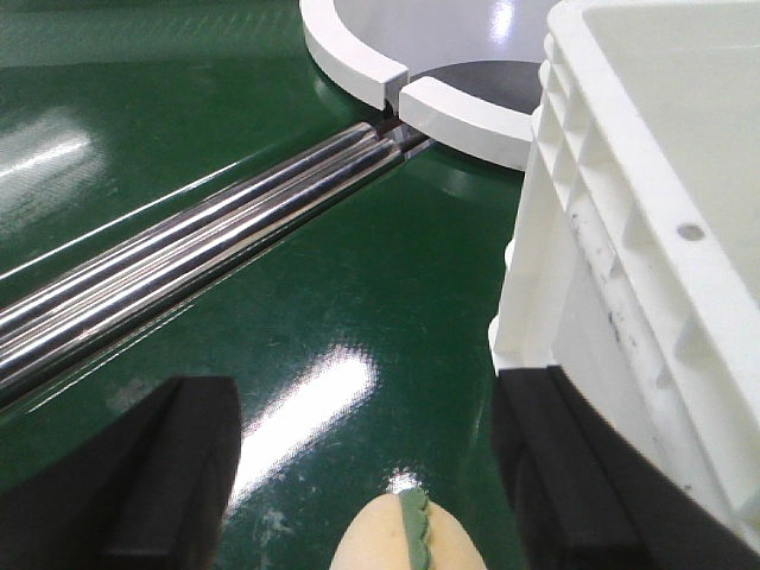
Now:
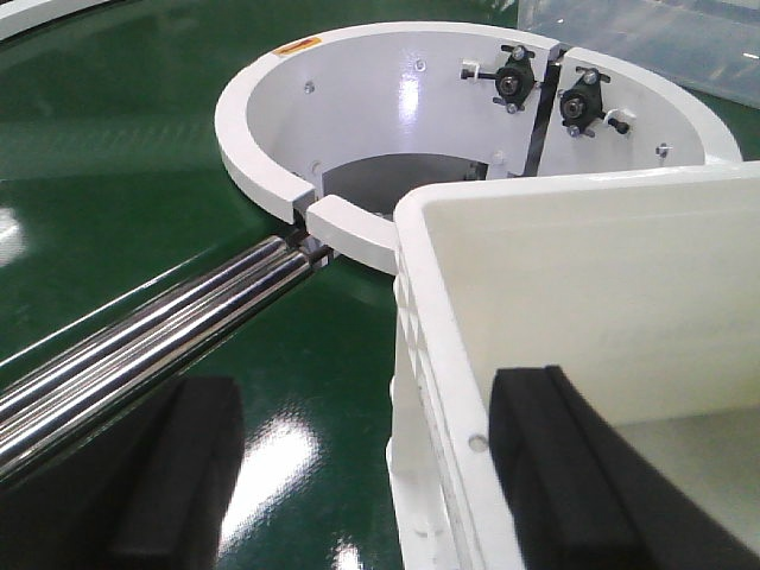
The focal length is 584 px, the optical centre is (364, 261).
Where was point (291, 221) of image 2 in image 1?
[381, 107]
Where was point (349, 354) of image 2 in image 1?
[445, 239]
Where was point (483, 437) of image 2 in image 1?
[698, 227]
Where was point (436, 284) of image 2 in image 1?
[611, 82]
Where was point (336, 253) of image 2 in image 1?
[431, 141]
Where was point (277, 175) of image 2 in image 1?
[367, 58]
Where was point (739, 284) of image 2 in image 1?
out of view
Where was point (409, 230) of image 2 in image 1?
[570, 34]
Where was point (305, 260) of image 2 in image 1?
[396, 148]
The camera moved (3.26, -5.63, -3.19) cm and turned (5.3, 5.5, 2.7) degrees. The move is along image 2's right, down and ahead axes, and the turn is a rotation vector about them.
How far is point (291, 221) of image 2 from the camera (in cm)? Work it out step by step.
Same point in image 1: (381, 107)
Lens distortion: small
Without the rotation = (381, 107) rotated by (-5.3, -5.5, -2.7) degrees = (319, 164)
Parallax in y = 164 - 221 = -57 px
Pixels from centre = 164 - 261 = -97 px
Depth = (focal length * move down - pixels from centre * move ahead) / parallax = (584 * (-5.63) - (-97) * (-3.19)) / (-57) = (-3287.92 - 309.43) / (-57) = -3597.35 / (-57) = 63.1 cm
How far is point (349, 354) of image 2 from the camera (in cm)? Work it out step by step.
Same point in image 1: (445, 239)
Lens distortion: small
Without the rotation = (445, 239) rotated by (-5.3, -5.5, -2.7) degrees = (389, 291)
Parallax in y = 291 - 354 = -63 px
Pixels from centre = 291 - 261 = 30 px
Depth = (focal length * move down - pixels from centre * move ahead) / parallax = (584 * (-5.63) - 30 * (-3.19)) / (-63) = (-3287.92 - (-95.7)) / (-63) = -3192.22 / (-63) = 50.7 cm
